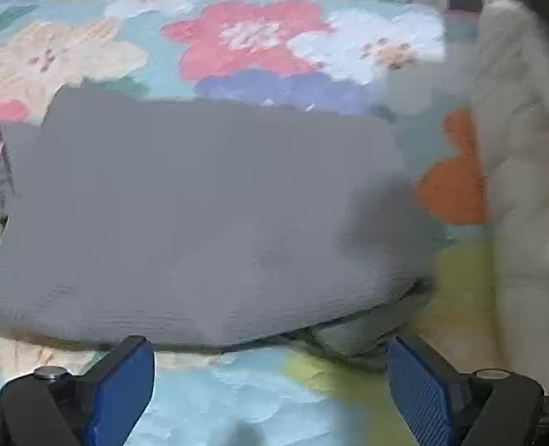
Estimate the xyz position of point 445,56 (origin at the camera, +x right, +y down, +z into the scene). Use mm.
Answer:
(152, -147, 521)

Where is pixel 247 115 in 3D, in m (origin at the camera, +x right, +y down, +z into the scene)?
(-0.016, -0.064, 0.367)

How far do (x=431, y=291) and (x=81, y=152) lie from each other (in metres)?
0.198

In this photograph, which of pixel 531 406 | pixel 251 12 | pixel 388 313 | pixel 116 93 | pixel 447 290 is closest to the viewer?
pixel 531 406

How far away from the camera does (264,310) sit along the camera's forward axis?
10.91 inches

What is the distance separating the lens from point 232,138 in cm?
35.0

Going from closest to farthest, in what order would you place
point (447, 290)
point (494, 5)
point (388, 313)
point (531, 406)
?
1. point (531, 406)
2. point (388, 313)
3. point (447, 290)
4. point (494, 5)

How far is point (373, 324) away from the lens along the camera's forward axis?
0.267 meters

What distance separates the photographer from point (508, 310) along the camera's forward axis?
0.880 feet

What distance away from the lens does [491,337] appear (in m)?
0.285

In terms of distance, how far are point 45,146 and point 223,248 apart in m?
0.119

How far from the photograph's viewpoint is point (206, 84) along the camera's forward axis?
0.473 m

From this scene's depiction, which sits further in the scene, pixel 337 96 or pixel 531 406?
pixel 337 96

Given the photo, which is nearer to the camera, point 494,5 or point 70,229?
point 70,229

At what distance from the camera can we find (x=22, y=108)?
44.8 centimetres

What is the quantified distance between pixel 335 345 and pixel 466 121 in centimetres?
24.3

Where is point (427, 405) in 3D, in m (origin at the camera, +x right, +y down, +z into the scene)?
(0.027, 0.033, 0.104)

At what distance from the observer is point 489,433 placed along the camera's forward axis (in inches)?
3.02

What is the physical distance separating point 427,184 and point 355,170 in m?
0.081

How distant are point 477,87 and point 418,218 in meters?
0.190

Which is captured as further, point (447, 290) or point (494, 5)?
point (494, 5)

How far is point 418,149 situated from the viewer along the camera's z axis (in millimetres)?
411

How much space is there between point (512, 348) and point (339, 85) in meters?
0.281
